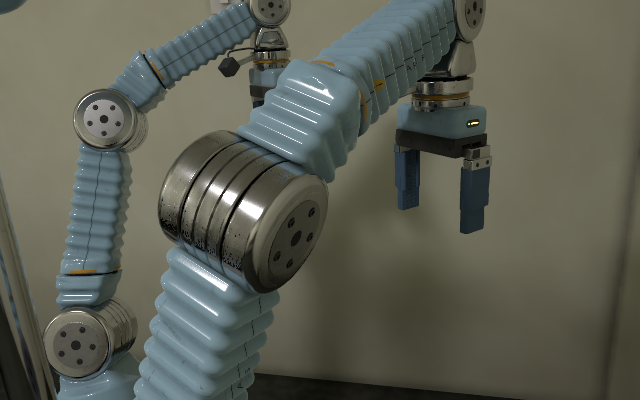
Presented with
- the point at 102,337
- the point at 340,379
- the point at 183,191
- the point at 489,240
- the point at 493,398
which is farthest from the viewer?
the point at 340,379

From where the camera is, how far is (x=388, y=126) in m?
1.34

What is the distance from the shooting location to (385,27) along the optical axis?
0.45m

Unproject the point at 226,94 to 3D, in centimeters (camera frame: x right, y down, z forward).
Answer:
(-25.5, -28.8, 141.1)

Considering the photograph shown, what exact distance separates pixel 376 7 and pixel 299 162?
100.7cm

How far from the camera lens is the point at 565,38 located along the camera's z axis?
1.19 meters

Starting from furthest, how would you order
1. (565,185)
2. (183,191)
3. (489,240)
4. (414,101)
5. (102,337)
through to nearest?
(489,240)
(565,185)
(102,337)
(414,101)
(183,191)

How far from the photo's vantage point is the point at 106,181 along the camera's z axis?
0.80m

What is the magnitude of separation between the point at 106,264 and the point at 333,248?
0.78 meters

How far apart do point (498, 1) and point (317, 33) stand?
0.43 m

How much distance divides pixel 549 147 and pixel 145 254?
1216 millimetres

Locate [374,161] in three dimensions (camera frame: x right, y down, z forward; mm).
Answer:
(145, -103, 1378)

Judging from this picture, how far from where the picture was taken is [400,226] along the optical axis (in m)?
1.42

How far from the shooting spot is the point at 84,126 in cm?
79.0

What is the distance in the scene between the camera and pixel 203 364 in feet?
1.24

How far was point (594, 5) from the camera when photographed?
1152mm

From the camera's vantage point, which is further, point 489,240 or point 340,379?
point 340,379

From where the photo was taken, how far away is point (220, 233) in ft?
1.11

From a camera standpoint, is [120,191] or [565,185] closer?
[120,191]

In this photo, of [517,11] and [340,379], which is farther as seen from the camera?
[340,379]

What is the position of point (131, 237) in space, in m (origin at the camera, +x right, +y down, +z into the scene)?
(-0.595, 0.118, 1.632)

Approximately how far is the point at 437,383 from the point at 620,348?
1.658 ft

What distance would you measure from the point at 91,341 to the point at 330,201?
2.585 ft
